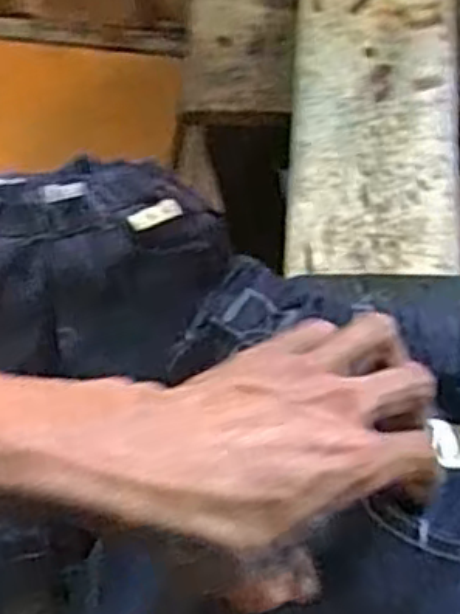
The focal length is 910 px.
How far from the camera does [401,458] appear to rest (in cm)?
38.1

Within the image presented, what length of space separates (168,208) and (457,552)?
0.665m

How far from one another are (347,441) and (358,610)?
4.12 inches

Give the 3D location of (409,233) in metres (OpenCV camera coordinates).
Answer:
(0.101, -0.041, 0.510)

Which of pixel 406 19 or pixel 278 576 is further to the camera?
pixel 406 19

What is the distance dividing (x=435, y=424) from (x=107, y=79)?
1286mm

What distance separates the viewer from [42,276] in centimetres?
101.2

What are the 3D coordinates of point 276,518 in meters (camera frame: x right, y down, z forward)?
(0.017, 0.077, 0.350)

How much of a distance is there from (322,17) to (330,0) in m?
0.016

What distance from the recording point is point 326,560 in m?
0.431

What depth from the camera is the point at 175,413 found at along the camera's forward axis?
34.9 centimetres

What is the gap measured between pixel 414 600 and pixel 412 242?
186mm

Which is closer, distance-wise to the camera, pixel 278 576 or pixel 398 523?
pixel 278 576

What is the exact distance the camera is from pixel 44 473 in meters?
0.317

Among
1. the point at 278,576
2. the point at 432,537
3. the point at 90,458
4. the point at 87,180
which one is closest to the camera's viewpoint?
the point at 90,458

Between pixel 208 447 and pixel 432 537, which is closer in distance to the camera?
pixel 208 447

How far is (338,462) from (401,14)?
1.094 ft

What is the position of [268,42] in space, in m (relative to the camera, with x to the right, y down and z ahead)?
(0.026, -0.178, 0.599)

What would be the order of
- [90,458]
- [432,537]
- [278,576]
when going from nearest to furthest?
[90,458] < [278,576] < [432,537]

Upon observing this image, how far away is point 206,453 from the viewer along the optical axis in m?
0.342

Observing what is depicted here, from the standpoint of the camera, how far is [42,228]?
101.0cm

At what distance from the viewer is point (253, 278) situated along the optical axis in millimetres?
482

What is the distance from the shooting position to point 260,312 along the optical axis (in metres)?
0.478
